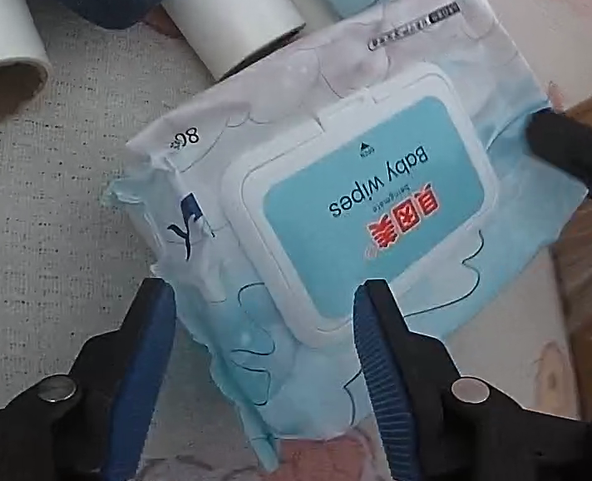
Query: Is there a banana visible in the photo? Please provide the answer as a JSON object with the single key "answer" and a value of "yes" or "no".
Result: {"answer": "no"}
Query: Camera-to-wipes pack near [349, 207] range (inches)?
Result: 5.5
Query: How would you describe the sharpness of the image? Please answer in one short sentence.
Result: The image is somewhat soft and lacks fine detail, although the larger printed text remains legible.
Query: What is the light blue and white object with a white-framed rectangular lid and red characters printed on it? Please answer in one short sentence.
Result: It is a pack of baby wipes.
